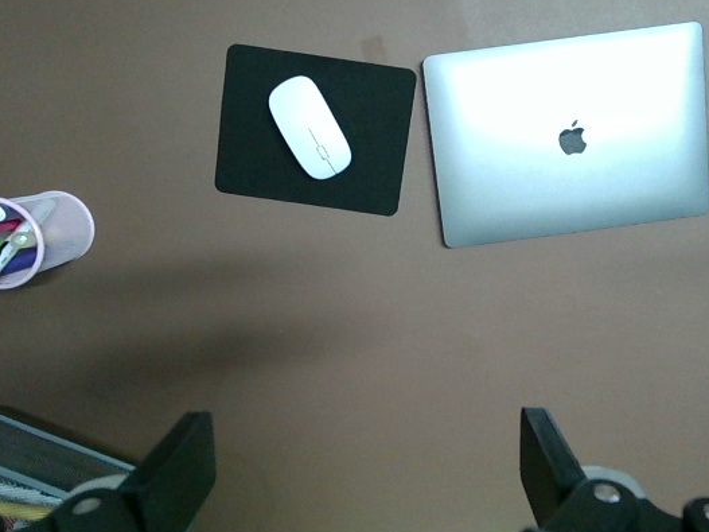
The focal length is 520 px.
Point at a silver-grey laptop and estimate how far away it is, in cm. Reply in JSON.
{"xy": [561, 136], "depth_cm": 57.2}
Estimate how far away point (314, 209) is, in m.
0.59
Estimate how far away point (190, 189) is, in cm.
58.3
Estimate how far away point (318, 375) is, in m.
0.62
